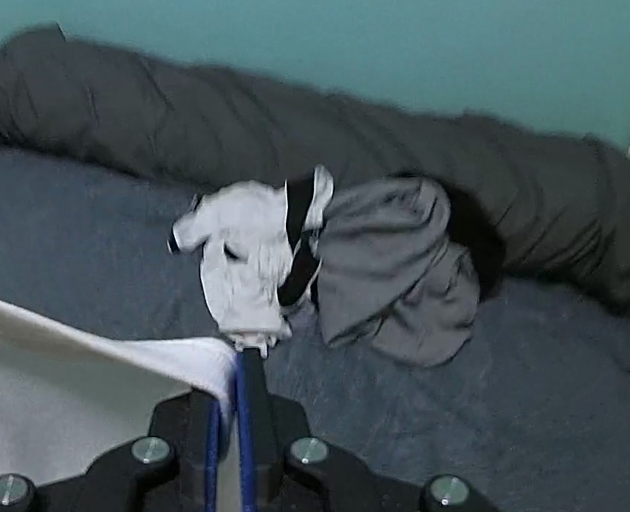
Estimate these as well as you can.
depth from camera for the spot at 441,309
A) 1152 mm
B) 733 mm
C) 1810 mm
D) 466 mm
B
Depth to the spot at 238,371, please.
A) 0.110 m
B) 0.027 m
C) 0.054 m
A
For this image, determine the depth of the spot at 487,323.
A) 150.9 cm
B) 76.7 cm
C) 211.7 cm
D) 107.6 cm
B
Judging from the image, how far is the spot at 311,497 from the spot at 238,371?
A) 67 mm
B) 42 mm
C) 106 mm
B
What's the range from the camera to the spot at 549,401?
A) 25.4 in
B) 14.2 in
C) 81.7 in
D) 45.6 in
A
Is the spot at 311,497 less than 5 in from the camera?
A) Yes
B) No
A
